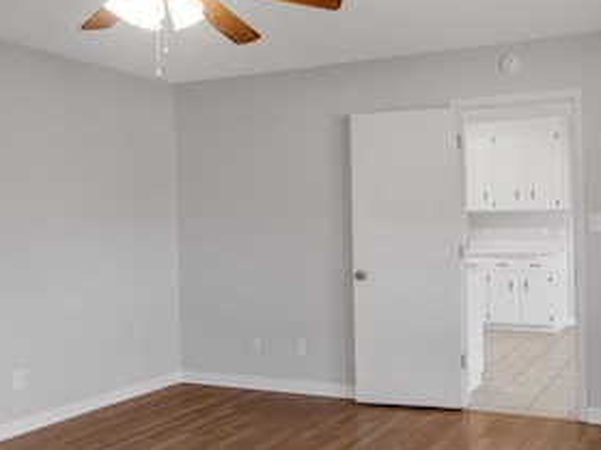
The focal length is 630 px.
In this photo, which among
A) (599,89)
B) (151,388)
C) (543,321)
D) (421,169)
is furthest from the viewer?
(543,321)

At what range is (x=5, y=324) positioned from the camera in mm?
4616

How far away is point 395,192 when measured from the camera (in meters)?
4.58

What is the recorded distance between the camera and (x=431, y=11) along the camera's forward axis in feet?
11.6

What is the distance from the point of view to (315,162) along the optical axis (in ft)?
16.5

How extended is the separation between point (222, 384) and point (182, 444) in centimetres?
138

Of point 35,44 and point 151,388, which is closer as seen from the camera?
point 35,44

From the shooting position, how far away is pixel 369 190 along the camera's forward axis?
468cm

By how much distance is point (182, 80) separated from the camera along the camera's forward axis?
5609 mm

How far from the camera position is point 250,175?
5.38 metres

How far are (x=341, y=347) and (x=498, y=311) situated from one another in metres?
2.86

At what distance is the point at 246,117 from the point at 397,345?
2.22 metres

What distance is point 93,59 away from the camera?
4.96 m

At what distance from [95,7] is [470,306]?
10.1ft

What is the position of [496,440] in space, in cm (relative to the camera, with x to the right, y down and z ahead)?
(120, 132, 371)

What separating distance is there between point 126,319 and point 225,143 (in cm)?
159

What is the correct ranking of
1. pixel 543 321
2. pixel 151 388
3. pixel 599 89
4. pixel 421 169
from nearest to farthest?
pixel 599 89
pixel 421 169
pixel 151 388
pixel 543 321

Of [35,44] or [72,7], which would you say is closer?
[72,7]

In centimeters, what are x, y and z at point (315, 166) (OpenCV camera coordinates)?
(15, -46, 505)

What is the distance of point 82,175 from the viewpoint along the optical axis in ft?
16.6

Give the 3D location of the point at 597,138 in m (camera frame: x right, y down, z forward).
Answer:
(1.92, -0.56, 3.79)

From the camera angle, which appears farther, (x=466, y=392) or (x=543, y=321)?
(x=543, y=321)

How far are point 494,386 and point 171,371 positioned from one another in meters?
2.71
